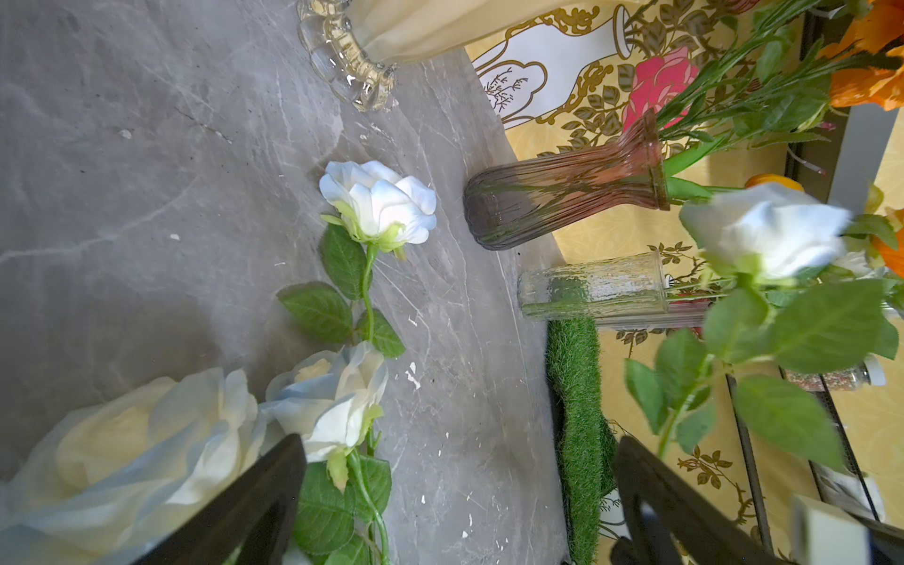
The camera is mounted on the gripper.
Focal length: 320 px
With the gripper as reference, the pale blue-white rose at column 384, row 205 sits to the left.
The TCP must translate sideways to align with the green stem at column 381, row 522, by 48 millimeters to the left.
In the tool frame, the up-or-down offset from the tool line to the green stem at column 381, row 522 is 142 millimeters down.
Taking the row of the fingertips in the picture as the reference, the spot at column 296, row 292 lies above it.
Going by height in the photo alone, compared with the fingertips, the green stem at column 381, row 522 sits lower.
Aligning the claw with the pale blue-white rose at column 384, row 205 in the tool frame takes 49 millimeters to the left and 29 millimeters up.
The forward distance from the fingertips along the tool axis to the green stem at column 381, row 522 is 54 millimeters.
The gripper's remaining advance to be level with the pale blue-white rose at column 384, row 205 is 153 millimeters.
